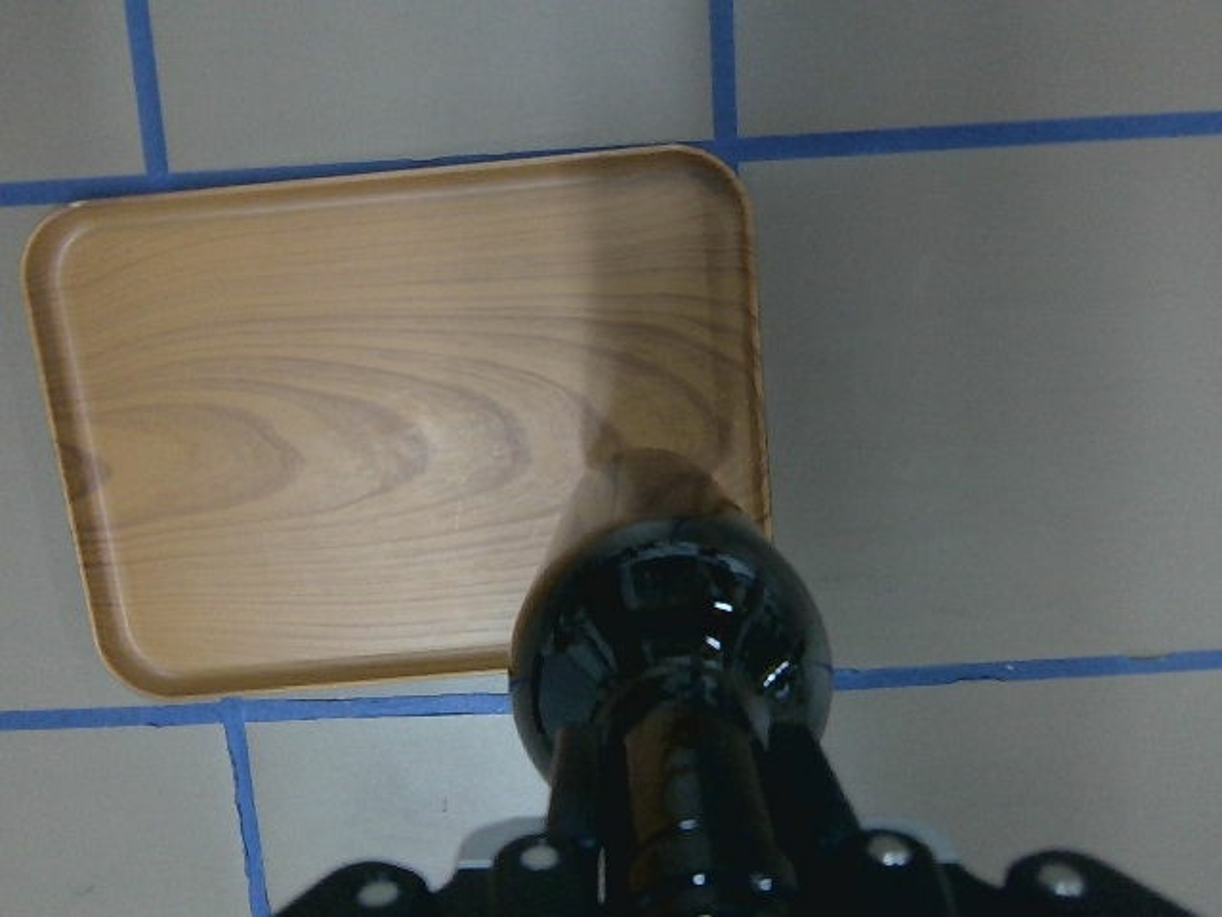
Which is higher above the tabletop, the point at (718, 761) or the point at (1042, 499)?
The point at (718, 761)
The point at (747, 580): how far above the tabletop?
20.5 cm
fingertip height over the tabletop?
24.2 cm
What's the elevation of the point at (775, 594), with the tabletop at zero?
20.3 cm
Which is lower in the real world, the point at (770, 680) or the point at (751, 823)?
The point at (770, 680)
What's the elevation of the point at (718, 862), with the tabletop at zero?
28.6 cm
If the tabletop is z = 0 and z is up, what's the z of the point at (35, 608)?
0.0 cm
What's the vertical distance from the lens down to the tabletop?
39.0 cm
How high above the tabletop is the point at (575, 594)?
20.5 cm
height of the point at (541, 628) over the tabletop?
20.5 cm
